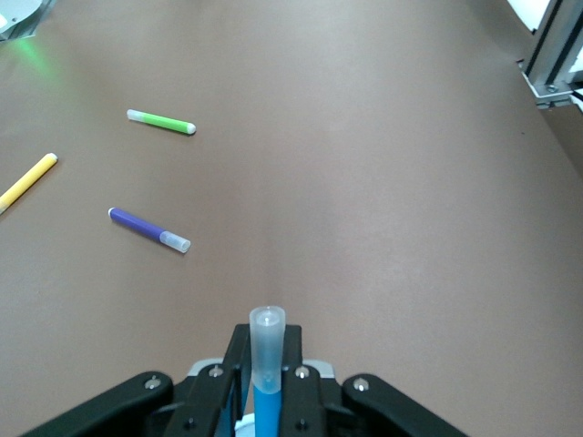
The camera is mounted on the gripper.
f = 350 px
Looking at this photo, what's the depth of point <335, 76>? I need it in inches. 20.9in
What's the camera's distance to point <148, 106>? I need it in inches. 22.7in
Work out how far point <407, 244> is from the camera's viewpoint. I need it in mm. 370mm
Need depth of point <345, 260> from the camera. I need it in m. 0.373m
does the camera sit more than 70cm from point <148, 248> no
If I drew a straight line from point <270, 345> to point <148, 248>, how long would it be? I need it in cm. 33.2cm
